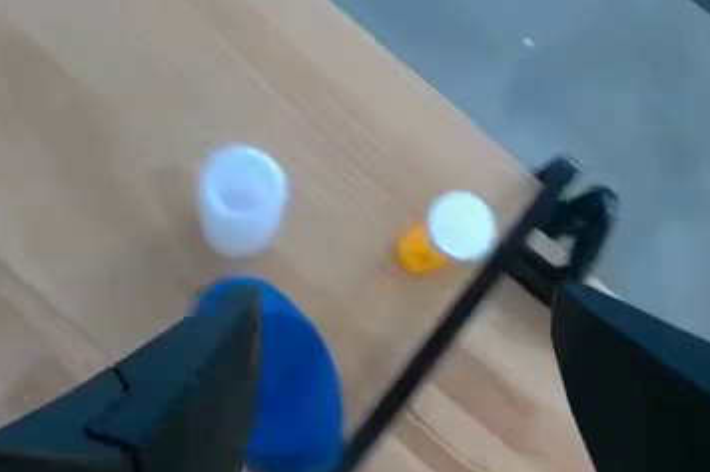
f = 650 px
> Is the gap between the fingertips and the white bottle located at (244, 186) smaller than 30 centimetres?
yes
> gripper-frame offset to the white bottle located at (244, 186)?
left 5.2 centimetres, down 2.2 centimetres, forward 12.6 centimetres
